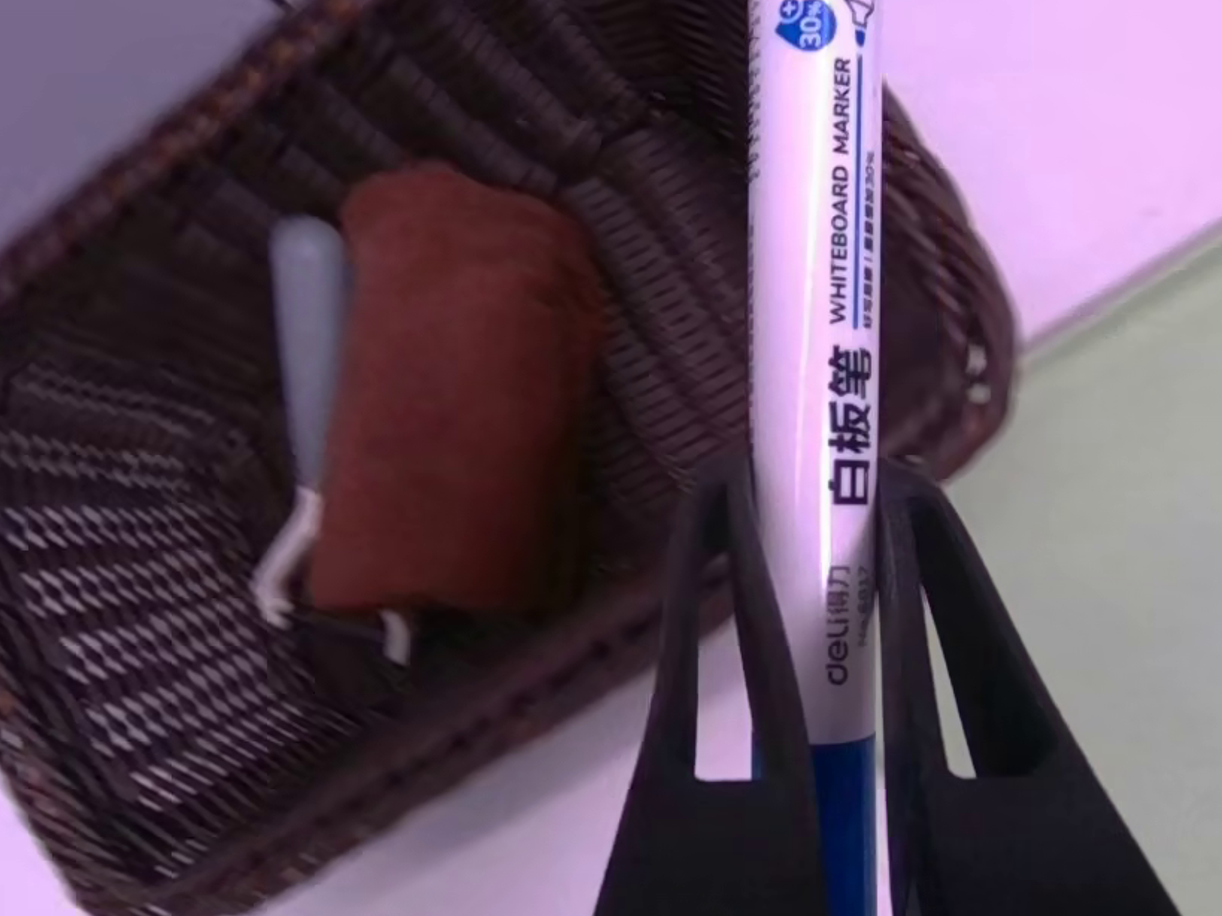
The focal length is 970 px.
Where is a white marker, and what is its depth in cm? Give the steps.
Pixel: (813, 275)
Edge pixels: (752, 462), (878, 462)
Span in pixels = 878 − 752 = 126 px
Physical span ≈ 1.5 cm
Distance from the camera = focal length × physical span ÷ span in pixels = 970 × 1.5 ÷ 126 = 11.5 cm
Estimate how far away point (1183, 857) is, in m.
0.278
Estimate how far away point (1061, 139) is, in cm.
30.8
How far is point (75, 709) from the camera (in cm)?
29.0
